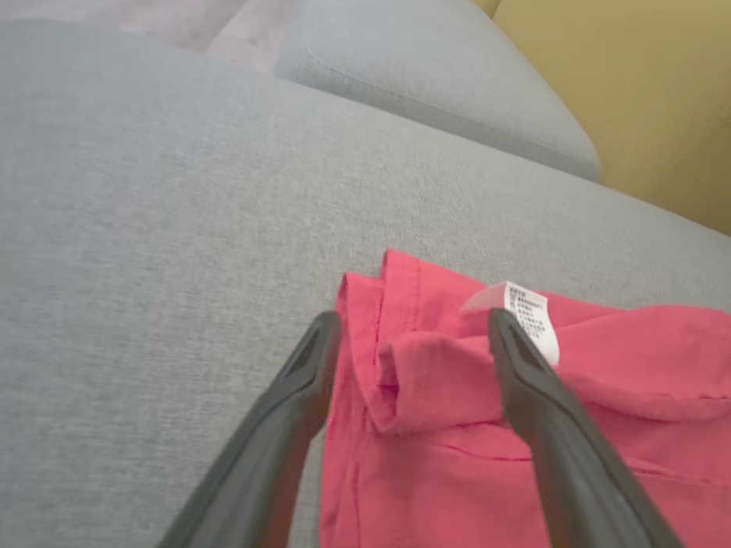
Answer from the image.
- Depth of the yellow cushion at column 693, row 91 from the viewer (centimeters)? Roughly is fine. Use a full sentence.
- Along the camera's viewing axis, the yellow cushion at column 693, row 91 is 54 centimeters out.
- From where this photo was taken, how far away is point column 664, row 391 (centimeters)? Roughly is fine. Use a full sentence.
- Relative to the camera, point column 664, row 391 sits at a depth of 18 centimeters.
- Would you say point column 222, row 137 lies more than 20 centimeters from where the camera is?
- yes
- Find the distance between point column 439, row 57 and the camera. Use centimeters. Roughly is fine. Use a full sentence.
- The estimated depth of point column 439, row 57 from the camera is 60 centimeters.
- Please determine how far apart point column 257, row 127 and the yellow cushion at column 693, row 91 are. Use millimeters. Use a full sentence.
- The distance of point column 257, row 127 from the yellow cushion at column 693, row 91 is about 669 millimeters.
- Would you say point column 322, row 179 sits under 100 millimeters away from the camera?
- no
